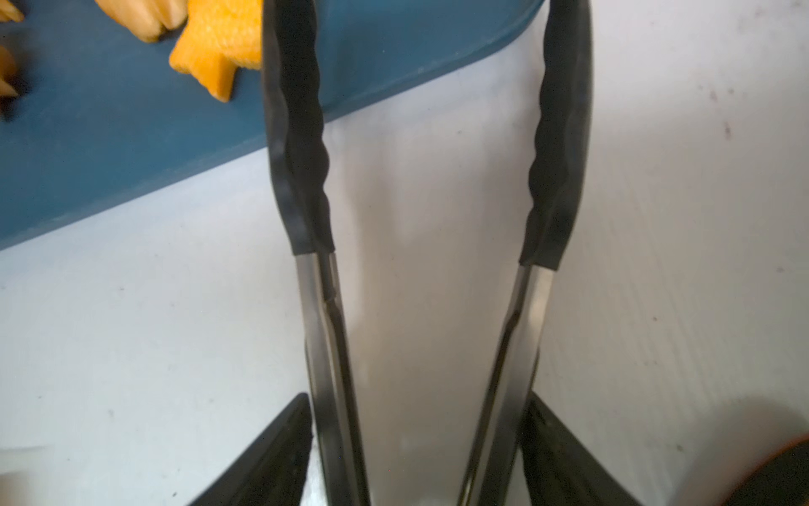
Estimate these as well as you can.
finger alignment to the blue tray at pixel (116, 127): left by 142mm, up by 76mm
fingertip plane to the blue tray: 81mm
